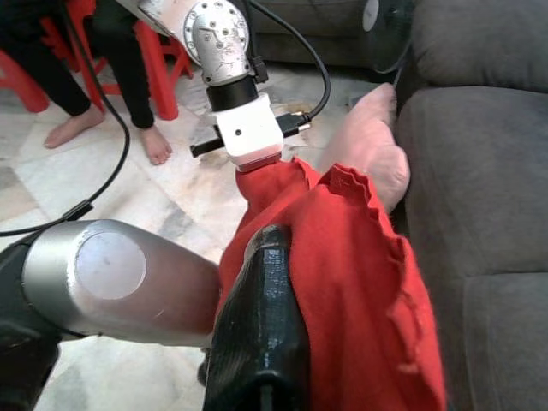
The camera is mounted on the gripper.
Prompt: Does pixel <348, 199> lie farther from the camera than pixel <56, 288>? Write 1 for yes and 0 for no.
Response: 0

Prompt: Estimate the camera's range to pixel <443, 169>.
Response: Approximately 73 centimeters

Prompt: Please report the distance between the lens and pixel <426, 178>.
Response: Approximately 76 centimeters

Prompt: camera to pixel <30, 300> distance pls
Response: Approximately 24 centimeters

